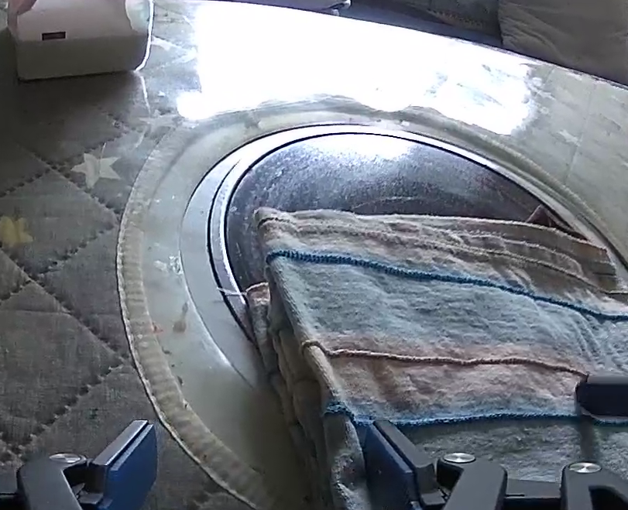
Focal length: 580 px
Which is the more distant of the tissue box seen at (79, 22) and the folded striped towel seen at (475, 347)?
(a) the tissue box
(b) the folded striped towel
(a) the tissue box
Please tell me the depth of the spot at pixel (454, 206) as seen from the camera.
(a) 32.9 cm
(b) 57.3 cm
(a) 32.9 cm
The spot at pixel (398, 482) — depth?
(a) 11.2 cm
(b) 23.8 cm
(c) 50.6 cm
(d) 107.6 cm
(a) 11.2 cm
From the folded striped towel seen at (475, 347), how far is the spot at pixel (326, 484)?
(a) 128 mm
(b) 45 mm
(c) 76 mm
(c) 76 mm
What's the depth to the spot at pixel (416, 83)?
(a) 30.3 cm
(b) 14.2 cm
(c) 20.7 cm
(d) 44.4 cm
(d) 44.4 cm
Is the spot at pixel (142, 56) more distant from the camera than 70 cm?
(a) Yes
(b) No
(b) No
